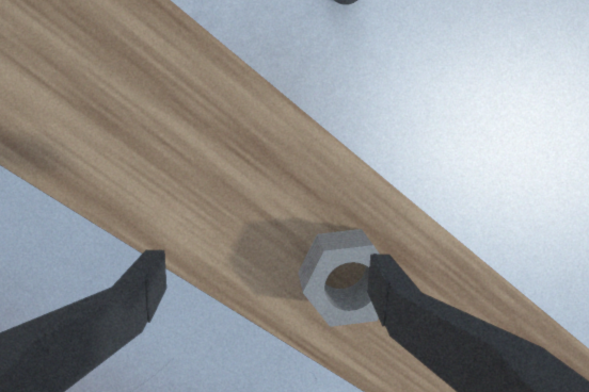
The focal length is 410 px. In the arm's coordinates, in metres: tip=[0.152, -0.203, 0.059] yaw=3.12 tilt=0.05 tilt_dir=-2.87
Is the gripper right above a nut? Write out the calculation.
Nut: pixel (327, 259)
Where the gripper would land: (262, 204)
Error right in the image ~ 0.029 m
Error up in the image ~ -0.019 m
Image right, in the arm's axes = (cos(yaw), sin(yaw)) = (cos(3.12), sin(3.12)) = (-1.000, 0.022)
Image up, in the arm's axes = (-sin(yaw), cos(yaw)) = (-0.022, -1.000)
Move = error right * image right + error up * image up = 0.029 * (-1.000, 0.022) + (-0.019) * (-0.022, -1.000) = (-0.029, 0.020) m
Target = tip + move = (0.152, -0.203) + (-0.029, 0.020) = (0.123, -0.183) m
Length of the move = sqrt((-0.029)**2 + 0.020**2) = 0.035 m
Lined up (within 0.02 m)? 0.035 >= 0.02, so no
